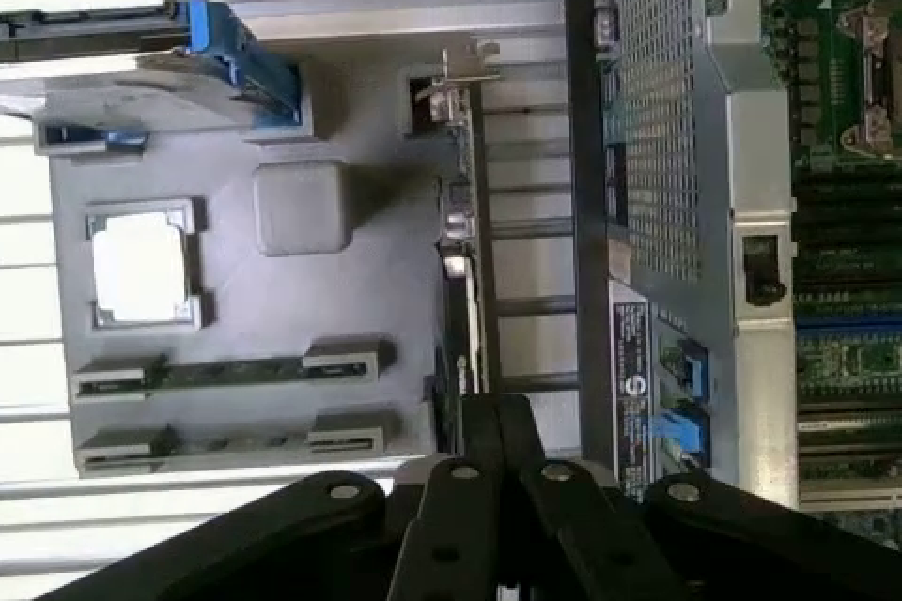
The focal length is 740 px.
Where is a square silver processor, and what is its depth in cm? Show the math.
Position in the image: (141, 239)
Edges: (140, 203), (148, 331)
Size in pixels = sqrt((148 - 140)^2 + (331 - 203)^2) = 128 px
Real size ≈ 6.2 cm
Distance = focal length * real size / size in pixels = 740 * 6.2 / 128 = 35.8 cm
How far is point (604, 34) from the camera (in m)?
0.339
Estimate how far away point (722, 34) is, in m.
0.219
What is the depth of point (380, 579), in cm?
9.8
